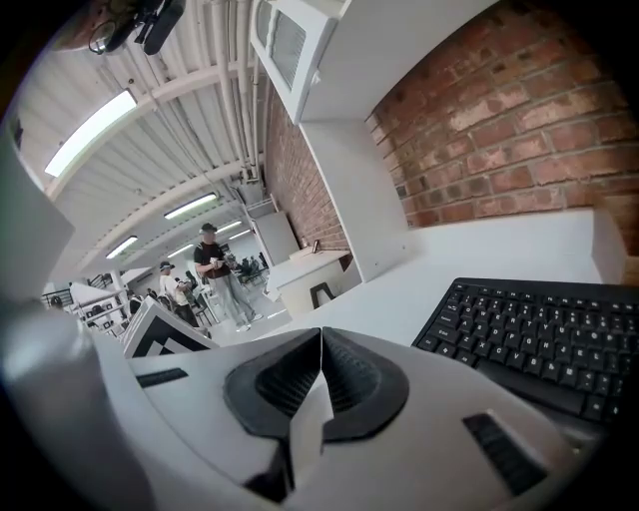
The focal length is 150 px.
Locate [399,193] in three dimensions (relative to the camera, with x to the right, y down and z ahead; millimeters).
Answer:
(305, -239, 514)

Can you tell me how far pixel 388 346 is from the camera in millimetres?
72

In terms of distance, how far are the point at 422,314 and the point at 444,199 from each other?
1.260 ft

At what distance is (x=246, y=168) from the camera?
92.91 inches

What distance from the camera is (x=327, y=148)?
37.0cm

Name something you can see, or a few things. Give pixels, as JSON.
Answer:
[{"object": "black keyboard", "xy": [539, 339]}]

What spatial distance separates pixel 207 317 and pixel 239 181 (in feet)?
10.73

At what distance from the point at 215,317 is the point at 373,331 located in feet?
12.29

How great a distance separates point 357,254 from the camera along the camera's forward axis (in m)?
0.41

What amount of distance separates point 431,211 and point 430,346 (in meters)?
0.46

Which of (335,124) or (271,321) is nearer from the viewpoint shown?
(335,124)

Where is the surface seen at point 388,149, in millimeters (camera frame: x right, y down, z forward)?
(252, -391, 459)

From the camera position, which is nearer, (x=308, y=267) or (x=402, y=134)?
(x=402, y=134)

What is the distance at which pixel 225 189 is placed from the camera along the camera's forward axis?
321.1 centimetres

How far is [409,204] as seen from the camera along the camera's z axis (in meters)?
0.50

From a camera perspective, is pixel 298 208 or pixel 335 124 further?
pixel 298 208

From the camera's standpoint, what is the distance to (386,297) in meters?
0.30

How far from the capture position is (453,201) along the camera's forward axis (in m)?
0.35
